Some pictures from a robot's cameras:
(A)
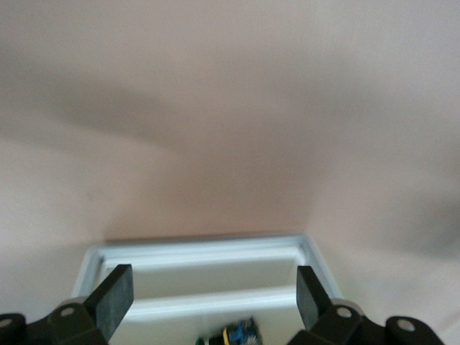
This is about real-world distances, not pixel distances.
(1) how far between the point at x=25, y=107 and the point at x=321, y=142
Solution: 11.5 inches
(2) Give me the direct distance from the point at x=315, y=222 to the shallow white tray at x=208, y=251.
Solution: 6.0 inches
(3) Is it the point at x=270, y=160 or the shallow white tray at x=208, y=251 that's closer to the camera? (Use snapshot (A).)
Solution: the point at x=270, y=160
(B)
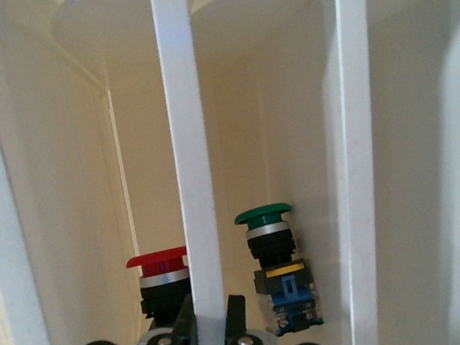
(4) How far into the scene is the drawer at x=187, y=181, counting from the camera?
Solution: 5.0 inches
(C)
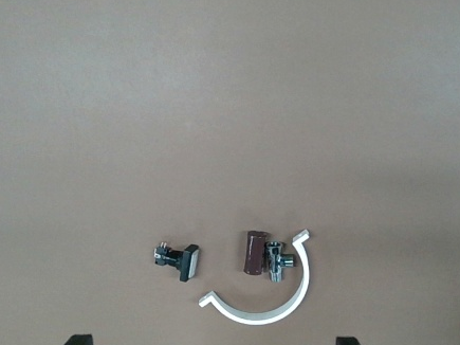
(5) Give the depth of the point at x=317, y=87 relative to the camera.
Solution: 22.7 inches
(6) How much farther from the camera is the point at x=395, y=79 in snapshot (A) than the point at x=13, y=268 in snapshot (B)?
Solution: 6.2 inches
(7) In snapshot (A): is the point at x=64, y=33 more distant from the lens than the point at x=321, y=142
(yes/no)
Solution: no
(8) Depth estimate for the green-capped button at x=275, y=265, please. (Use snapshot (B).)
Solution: 8.5 inches
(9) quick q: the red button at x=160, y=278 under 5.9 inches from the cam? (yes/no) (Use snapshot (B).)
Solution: no
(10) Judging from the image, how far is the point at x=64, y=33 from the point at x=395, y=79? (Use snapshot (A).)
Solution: 11.9 inches
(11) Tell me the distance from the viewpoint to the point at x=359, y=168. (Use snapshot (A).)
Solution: 13.3 inches
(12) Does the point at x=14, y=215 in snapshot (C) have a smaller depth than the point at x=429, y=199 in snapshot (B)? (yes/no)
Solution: no
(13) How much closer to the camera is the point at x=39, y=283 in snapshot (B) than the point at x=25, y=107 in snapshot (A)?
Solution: 4.7 inches
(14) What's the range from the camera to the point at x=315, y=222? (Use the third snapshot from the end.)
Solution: 15.2 inches
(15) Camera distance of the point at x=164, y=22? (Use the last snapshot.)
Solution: 23.0 inches
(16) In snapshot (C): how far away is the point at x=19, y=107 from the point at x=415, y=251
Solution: 24.6 inches
